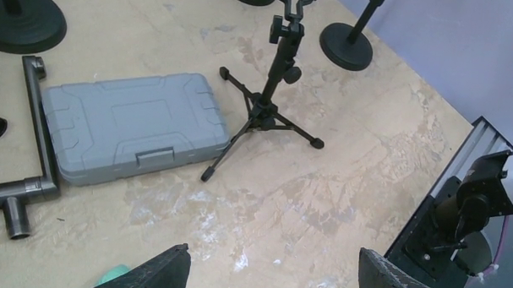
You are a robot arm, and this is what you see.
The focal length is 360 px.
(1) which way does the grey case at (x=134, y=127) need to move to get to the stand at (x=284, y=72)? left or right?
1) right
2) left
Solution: 1
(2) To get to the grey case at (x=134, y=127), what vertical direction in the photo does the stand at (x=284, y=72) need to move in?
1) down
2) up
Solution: 1
